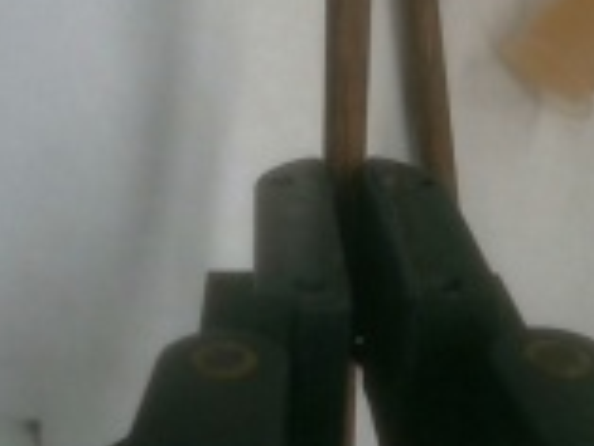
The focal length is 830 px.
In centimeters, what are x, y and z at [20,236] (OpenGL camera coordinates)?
(-5.0, -0.2, -14.7)

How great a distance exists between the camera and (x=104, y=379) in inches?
6.12

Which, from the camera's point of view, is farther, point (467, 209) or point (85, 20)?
point (467, 209)

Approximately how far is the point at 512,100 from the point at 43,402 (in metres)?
0.107

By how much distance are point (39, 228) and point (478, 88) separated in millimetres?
87

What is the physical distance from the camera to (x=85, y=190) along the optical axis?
0.148 metres

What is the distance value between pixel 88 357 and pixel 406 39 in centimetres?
8.4

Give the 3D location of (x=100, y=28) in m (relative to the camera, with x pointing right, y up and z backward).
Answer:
(-0.035, 0.035, -0.143)

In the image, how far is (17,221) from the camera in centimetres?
14.7

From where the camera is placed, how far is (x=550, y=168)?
167mm

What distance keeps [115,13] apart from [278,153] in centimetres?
3.9

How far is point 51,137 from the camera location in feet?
0.476

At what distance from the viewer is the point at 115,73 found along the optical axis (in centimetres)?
14.5

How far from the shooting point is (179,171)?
15.1 cm

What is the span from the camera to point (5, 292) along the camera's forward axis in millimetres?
149

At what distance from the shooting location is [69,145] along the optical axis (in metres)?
0.146

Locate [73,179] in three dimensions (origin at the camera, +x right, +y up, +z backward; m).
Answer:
(-0.040, 0.008, -0.147)

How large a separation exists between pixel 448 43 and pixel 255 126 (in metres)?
0.041

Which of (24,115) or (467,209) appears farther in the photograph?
(467,209)
